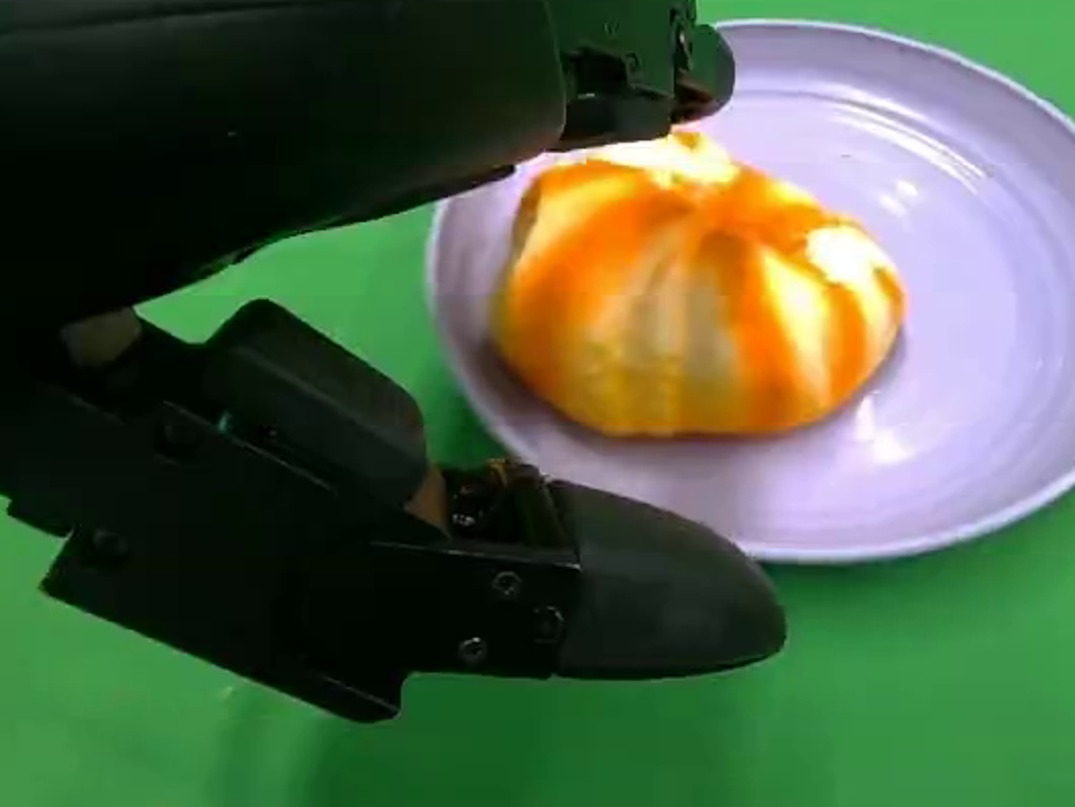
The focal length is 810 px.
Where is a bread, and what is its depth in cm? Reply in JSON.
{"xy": [693, 300], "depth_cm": 19.3}
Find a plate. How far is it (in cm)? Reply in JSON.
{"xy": [1019, 384], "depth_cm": 21.3}
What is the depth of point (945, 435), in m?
0.21
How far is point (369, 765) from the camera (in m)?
0.17
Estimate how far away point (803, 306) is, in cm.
19.5
